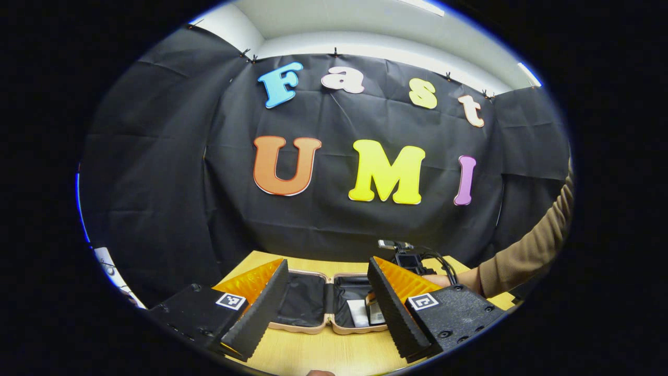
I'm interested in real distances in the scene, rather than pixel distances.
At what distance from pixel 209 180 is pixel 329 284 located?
0.735m

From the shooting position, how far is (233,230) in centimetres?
69.3

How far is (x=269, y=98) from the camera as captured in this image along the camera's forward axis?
0.669 metres

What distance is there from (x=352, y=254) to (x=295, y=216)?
0.328 m

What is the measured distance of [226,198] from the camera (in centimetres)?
66.4

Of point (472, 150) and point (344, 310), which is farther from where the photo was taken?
point (472, 150)

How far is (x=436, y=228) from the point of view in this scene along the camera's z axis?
27.66 inches

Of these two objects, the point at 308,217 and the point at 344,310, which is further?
the point at 308,217

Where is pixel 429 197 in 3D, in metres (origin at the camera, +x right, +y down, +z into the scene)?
(0.462, 0.042, 0.697)

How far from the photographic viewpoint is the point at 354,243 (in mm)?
705

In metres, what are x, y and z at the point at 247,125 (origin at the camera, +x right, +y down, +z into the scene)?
(-0.420, -0.359, 0.671)

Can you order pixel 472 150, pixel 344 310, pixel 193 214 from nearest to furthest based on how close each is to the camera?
1. pixel 344 310
2. pixel 193 214
3. pixel 472 150

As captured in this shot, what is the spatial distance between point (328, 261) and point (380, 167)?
0.544 meters

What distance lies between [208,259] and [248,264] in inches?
11.01

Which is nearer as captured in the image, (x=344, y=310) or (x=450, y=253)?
(x=344, y=310)

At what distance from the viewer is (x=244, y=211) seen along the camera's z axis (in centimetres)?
68.3

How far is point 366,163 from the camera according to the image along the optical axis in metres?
0.695

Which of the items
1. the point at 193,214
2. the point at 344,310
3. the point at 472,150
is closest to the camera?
the point at 344,310

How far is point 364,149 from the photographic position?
2.275 ft

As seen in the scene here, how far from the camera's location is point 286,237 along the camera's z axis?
27.65 inches

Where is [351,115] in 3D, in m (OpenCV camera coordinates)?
(0.084, -0.392, 0.690)

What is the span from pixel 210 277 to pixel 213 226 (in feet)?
1.048

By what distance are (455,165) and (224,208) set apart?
47.40 inches
